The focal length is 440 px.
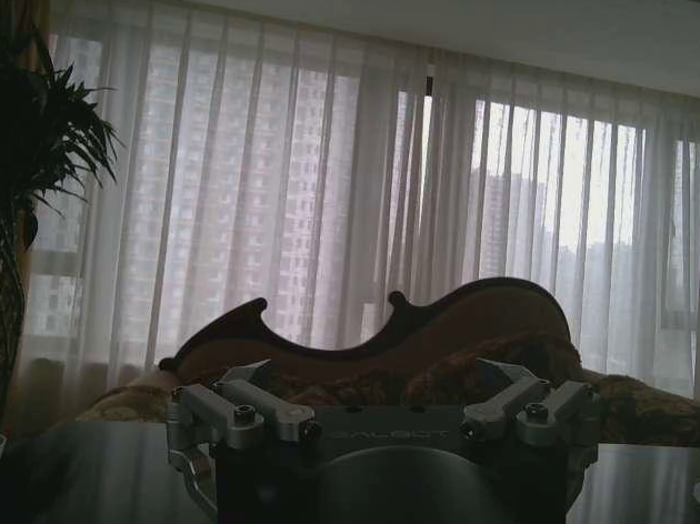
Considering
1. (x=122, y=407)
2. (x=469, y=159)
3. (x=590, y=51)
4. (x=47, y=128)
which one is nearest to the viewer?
(x=122, y=407)

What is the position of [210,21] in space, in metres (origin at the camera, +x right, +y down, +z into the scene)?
(-0.713, -1.231, 2.234)

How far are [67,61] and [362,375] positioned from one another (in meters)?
2.038

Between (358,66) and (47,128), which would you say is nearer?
(47,128)

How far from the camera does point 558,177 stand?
8.323ft

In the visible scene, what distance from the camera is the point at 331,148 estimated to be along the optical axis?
2311 millimetres

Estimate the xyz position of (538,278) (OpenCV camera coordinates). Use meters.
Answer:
(1.068, 0.090, 2.468)

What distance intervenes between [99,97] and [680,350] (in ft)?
11.543

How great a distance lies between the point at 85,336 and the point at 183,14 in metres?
1.675

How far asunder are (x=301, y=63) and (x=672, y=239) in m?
2.431

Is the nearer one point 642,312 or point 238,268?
point 238,268

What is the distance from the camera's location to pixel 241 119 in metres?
2.239

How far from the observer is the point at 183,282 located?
2.161m

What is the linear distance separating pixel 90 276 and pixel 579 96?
9.395 ft

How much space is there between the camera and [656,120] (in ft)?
8.710

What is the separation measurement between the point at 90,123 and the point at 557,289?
237.3 cm

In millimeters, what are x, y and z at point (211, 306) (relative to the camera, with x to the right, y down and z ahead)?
(-690, 223, 2176)

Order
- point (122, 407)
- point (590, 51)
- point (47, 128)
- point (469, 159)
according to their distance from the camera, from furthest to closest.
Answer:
point (469, 159) > point (590, 51) > point (47, 128) > point (122, 407)

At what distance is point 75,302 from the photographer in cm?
209.0

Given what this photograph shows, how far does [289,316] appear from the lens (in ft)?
7.342

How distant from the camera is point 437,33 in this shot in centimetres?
211.2

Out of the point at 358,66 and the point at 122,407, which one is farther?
the point at 358,66

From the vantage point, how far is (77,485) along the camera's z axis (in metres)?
0.348
